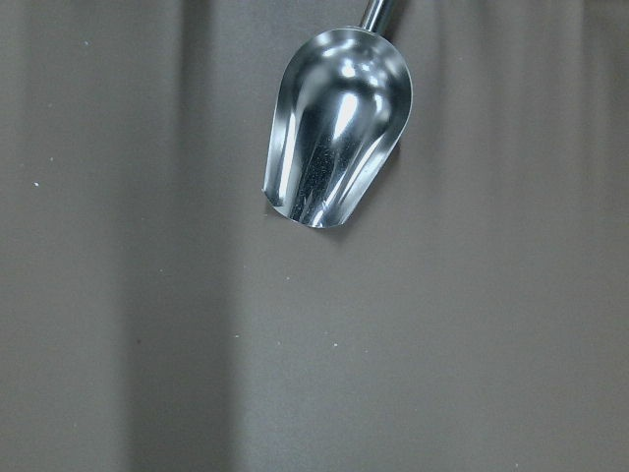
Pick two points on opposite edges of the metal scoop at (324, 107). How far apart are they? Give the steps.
True size ≈ 10.0 cm
Edge pixels: (277, 97), (406, 125)
Size in the image = √((406 - 277)² + (125 - 97)²) = 132 px
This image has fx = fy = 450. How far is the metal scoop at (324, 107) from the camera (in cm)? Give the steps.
Depth = focal length × true size / size in the image = 450 × 10.0 / 132 = 34.1 cm
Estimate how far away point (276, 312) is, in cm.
37.6
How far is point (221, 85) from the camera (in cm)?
37.0
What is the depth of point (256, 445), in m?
0.377
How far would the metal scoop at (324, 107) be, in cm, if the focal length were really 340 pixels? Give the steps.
Depth = focal length × true size / size in the image = 340 × 10.0 / 132 = 25.8 cm
